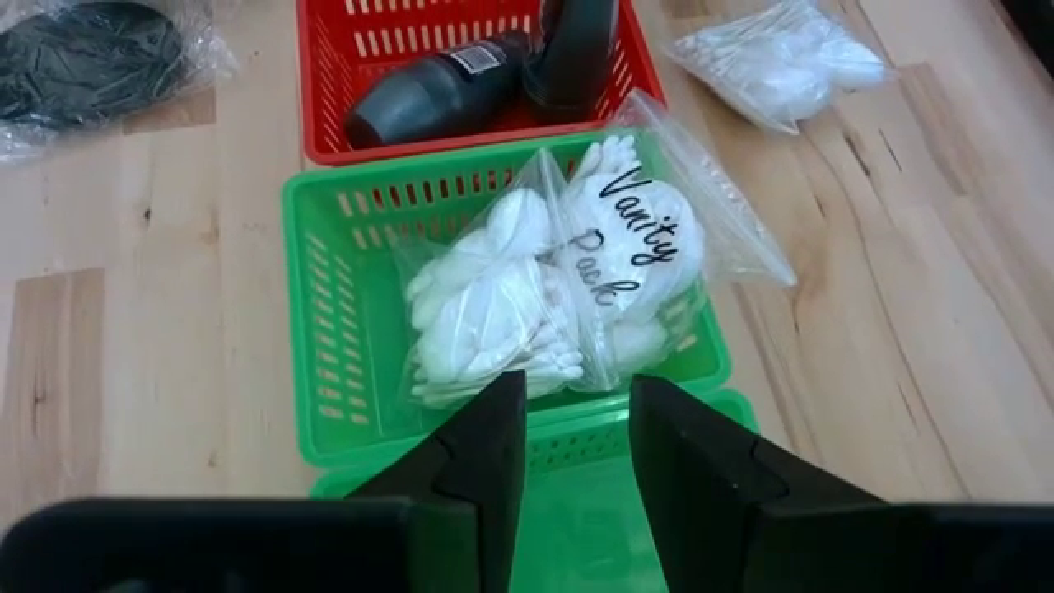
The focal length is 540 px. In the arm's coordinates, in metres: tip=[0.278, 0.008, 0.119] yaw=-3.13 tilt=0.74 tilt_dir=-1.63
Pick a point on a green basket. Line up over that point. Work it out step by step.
Green basket: at (348, 313)
Spot straight below the gripper: (545, 438)
Gap right in the image ≈ -0.082 m
Gap up in the image ≈ 0.057 m
Image right, in the arm's axes = (cos(yaw), sin(yaw)) = (cos(-3.13), sin(-3.13)) = (-1.000, -0.012)
Image up, in the arm's axes = (-sin(yaw), cos(yaw)) = (0.012, -1.000)
Move = gap right × image right + gap up × image up = -0.082 × (-1.000, -0.012) + 0.057 × (0.012, -1.000) = (0.083, -0.056) m
Goal = tip + move = (0.278, 0.008) + (0.083, -0.056) = (0.361, -0.048) m
Length of the move = √(0.083² + (-0.056)²) = 0.100 m
Lined up before the move (within 0.02 m)? 0.100 ≥ 0.02, so no
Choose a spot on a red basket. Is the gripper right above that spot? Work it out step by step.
Red basket: at (371, 42)
Spot straight below the gripper: (545, 438)
Gap right in the image ≈ -0.089 m
Gap up in the image ≈ 0.210 m
Image right, in the arm's axes = (cos(yaw), sin(yaw)) = (cos(-3.13), sin(-3.13)) = (-1.000, -0.012)
Image up, in the arm's axes = (-sin(yaw), cos(yaw)) = (0.012, -1.000)
Move = gap right × image right + gap up × image up = -0.089 × (-1.000, -0.012) + 0.210 × (0.012, -1.000) = (0.092, -0.209) m
Goal = tip + move = (0.278, 0.008) + (0.092, -0.209) = (0.370, -0.201) m
Length of the move = √(0.092² + (-0.209)²) = 0.228 m
Lined up (within 0.02 m)? 0.228 ≥ 0.02, so no
